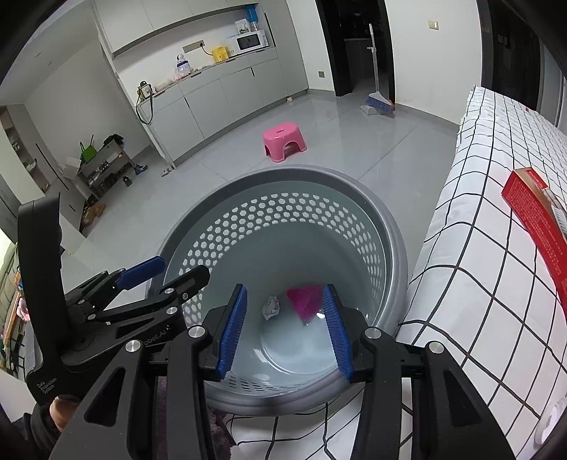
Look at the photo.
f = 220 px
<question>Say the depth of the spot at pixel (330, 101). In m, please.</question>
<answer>2.17 m</answer>
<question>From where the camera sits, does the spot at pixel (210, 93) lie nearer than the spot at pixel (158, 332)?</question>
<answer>no</answer>
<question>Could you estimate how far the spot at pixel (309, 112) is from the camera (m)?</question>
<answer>2.06 m</answer>
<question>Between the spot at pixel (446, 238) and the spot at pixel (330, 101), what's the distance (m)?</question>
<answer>2.67 m</answer>
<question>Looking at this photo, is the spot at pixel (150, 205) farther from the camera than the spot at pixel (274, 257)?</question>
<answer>yes</answer>
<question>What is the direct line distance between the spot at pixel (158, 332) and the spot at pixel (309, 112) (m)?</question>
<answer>2.46 m</answer>
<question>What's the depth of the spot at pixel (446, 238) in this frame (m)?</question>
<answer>0.14 m</answer>
